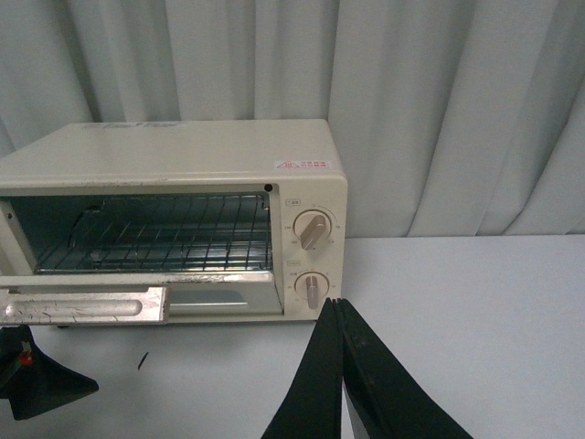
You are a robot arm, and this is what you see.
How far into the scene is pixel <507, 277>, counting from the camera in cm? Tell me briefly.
Close to 53.6 cm.

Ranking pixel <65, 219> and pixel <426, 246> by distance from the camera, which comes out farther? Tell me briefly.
Looks like pixel <426, 246>.

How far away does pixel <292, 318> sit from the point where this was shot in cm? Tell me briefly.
It's about 42.3 cm away.

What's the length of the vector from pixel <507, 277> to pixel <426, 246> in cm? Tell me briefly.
About 12.6 cm apart.

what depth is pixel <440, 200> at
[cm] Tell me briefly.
The camera is 57.0 cm from pixel <440, 200>.

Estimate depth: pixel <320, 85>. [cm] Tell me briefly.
Estimated at 48.1 cm.

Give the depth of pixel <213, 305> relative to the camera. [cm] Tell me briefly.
Close to 41.0 cm.

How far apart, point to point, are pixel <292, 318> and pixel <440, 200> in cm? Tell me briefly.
Approximately 31.1 cm.

